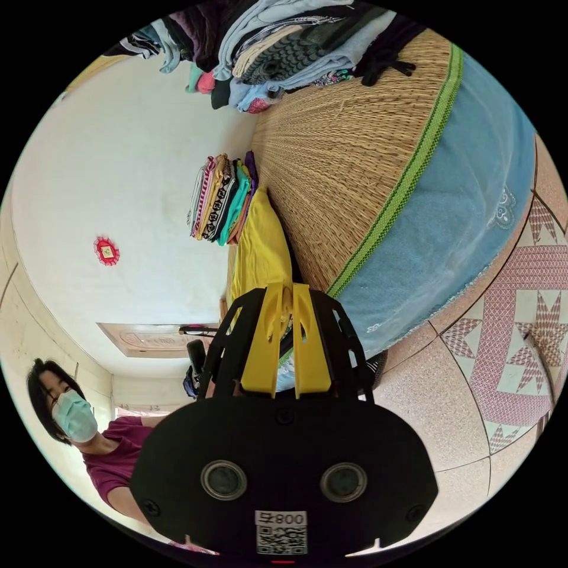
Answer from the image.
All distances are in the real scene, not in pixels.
The estimated distance from the spot at 207,309 to the spot at 147,205 is 125.1 cm.
Relative to the camera, the spot at 147,205 sits at a depth of 80.3 cm.
Measured from the camera, the spot at 410,223 is 13.5 cm away.
Measured point to point, the spot at 232,173 and the spot at 169,169 are 56.4 cm apart.
The picture puts the spot at 387,228 at a depth of 15.0 cm.
As the crow flies, the spot at 410,223 to the spot at 387,228 is 2.7 cm.
